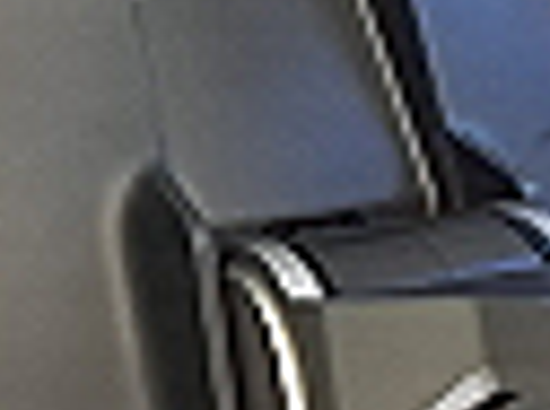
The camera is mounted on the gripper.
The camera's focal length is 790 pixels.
Question: The spot at (257, 396): more than 800 millimetres from the lens or not?
Options: No | Yes
Answer: No

Question: camera-to-spot at (231, 100) minus camera-to-spot at (117, 161)?
Options: 56 millimetres | 82 millimetres
Answer: 82 millimetres

Question: Depth-wise, the spot at (144, 283) or the spot at (336, 126): which comes first?
Options: the spot at (336, 126) | the spot at (144, 283)
Answer: the spot at (144, 283)

Question: Range to the spot at (318, 187)?
Options: 517 millimetres | 1615 millimetres | 914 millimetres
Answer: 517 millimetres

Question: Range to the spot at (545, 117)?
Options: 388 millimetres | 571 millimetres
Answer: 571 millimetres

Question: Could you tell me how far apart the spot at (336, 126) and the spot at (117, 161) really are?
Options: 318 millimetres | 169 millimetres
Answer: 169 millimetres

